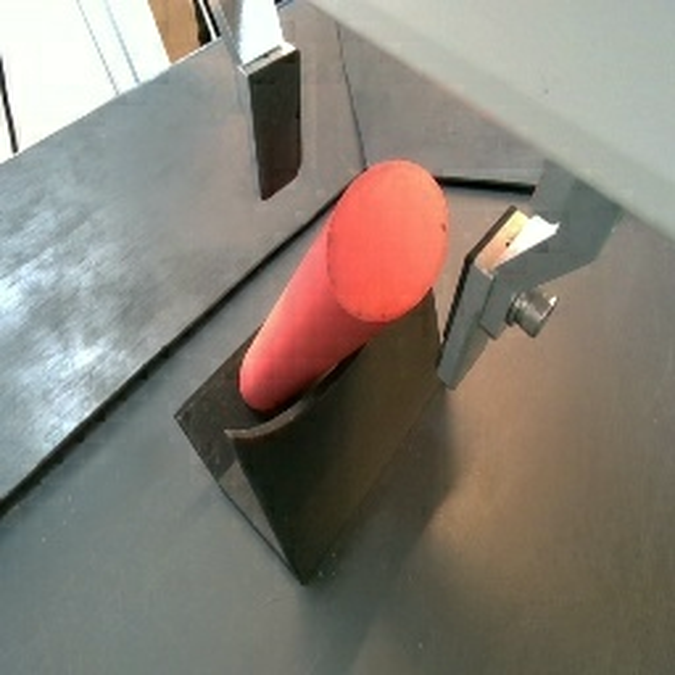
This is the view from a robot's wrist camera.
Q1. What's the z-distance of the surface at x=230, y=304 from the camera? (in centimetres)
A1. 39.0 centimeters

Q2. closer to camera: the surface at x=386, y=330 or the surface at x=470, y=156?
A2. the surface at x=386, y=330

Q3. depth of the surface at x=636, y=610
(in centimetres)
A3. 14.5 centimeters

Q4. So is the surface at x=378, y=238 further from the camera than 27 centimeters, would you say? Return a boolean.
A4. false

